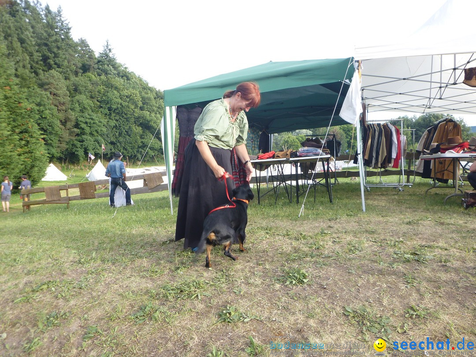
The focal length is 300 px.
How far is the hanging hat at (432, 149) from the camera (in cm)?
629.9
